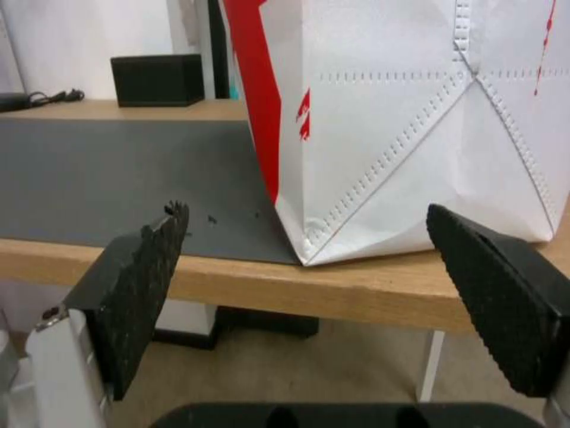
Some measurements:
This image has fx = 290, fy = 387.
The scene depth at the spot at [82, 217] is twenty-nine centimetres.
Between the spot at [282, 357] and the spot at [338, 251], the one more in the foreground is the spot at [338, 251].
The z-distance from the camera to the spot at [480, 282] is nine centimetres.
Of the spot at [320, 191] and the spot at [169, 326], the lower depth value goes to the spot at [320, 191].
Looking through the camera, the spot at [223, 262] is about twenty-one centimetres away.
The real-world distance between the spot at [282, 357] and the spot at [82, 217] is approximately ninety-seven centimetres.
